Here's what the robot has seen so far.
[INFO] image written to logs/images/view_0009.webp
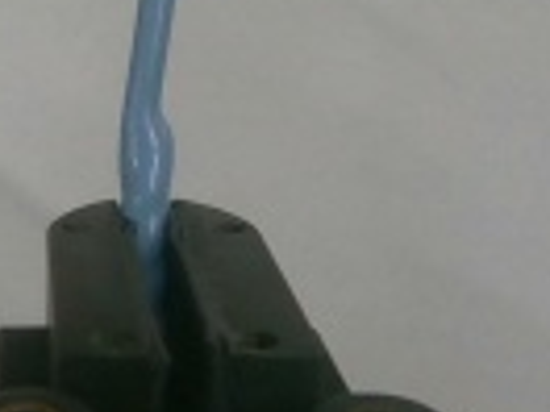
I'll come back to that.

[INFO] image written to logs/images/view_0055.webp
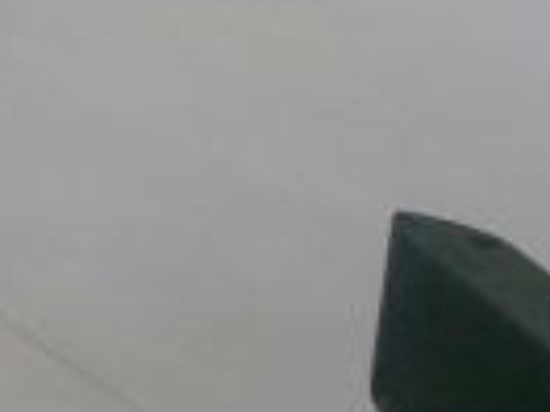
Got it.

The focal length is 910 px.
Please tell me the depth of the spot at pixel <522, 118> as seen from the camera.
29.6 cm
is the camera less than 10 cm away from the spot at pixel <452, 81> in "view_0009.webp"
no
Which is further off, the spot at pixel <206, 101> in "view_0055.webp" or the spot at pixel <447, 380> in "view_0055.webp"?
the spot at pixel <206, 101> in "view_0055.webp"
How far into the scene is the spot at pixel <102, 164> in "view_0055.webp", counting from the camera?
26.6 cm
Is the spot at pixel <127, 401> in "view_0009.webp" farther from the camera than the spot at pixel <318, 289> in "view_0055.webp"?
no
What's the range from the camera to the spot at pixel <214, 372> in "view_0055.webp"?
21.7 cm
